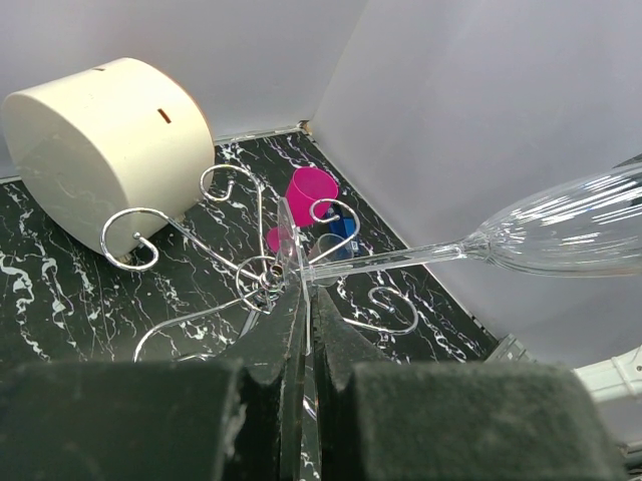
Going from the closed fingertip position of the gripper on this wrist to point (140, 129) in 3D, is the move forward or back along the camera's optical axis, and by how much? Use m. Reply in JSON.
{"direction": "forward", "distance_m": 0.338}

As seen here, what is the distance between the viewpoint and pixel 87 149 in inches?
17.81

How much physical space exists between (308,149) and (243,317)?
0.53 m

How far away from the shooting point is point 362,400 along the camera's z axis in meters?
0.03

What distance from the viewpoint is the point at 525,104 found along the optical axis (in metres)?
0.69

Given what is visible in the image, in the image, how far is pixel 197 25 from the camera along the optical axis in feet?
2.24

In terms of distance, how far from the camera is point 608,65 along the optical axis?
58.9 cm

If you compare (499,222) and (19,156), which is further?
(19,156)

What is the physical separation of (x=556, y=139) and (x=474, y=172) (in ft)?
0.53

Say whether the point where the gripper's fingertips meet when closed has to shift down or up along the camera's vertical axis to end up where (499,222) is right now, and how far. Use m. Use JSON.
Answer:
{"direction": "up", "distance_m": 0.027}

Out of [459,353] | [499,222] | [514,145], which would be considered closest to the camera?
[499,222]

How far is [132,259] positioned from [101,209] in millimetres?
142

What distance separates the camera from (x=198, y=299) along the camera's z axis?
0.64 metres

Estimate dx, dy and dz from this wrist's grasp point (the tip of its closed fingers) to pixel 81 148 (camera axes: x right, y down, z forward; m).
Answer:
(-0.270, -0.130, 0.307)

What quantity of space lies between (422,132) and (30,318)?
30.96 inches

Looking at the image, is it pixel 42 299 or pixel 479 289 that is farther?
pixel 479 289

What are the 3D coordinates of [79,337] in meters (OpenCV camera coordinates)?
(-0.321, 0.129, 0.534)

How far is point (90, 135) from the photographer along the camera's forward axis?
0.44 metres

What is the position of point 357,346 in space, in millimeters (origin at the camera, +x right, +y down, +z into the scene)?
(10, 23, 89)

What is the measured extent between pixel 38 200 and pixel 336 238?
533 millimetres

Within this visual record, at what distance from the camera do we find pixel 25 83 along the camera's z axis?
0.58 m

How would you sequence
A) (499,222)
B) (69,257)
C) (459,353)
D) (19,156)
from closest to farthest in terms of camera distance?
(499,222) → (19,156) → (69,257) → (459,353)

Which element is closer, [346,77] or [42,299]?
[42,299]

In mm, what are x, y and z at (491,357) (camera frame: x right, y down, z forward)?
(369, 237, 812)

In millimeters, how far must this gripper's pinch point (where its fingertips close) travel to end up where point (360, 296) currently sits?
642

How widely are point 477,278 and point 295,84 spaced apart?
0.63 meters

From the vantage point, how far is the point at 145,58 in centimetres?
66.9
